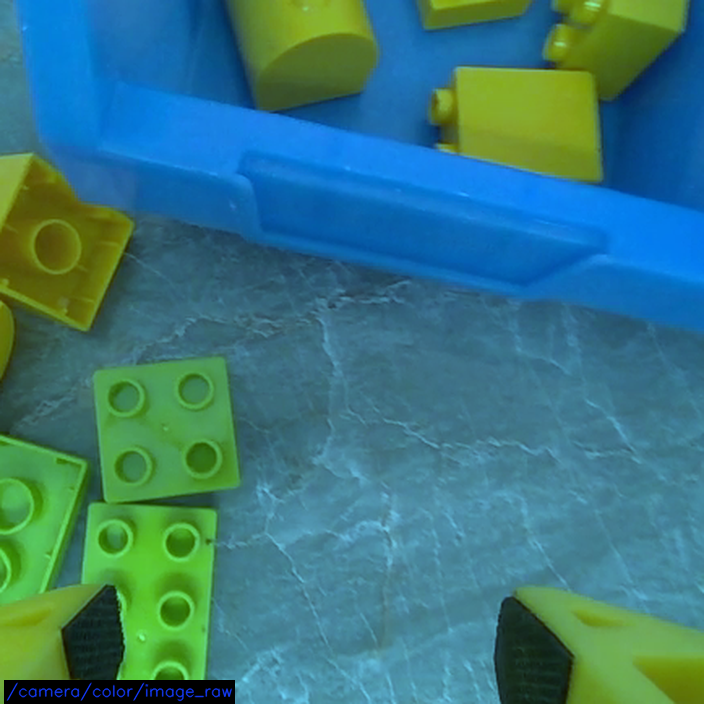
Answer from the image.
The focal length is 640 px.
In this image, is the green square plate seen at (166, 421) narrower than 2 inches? yes
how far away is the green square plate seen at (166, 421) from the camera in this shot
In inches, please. 5.9 inches
